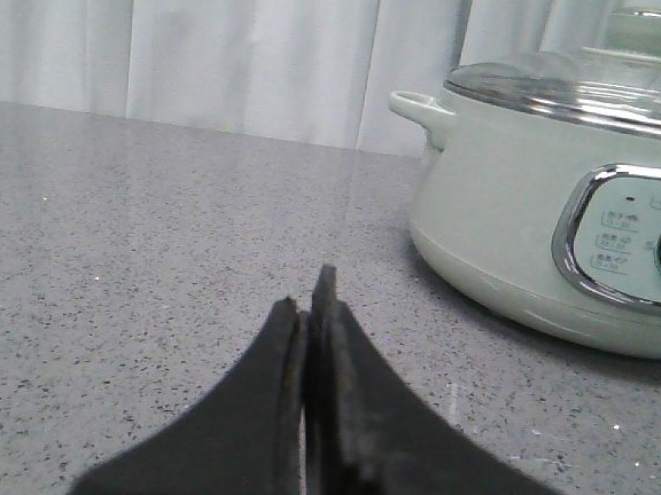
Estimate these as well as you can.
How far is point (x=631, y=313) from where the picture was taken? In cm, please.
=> 30.1 cm or so.
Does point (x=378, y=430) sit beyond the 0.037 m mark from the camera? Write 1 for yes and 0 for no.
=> 1
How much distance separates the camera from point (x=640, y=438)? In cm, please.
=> Estimated at 27.2 cm.
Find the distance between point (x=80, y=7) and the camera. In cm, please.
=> Maybe 68.8 cm.
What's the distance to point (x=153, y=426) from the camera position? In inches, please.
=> Maybe 9.1 in.
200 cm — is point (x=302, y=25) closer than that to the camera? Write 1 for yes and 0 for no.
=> 1
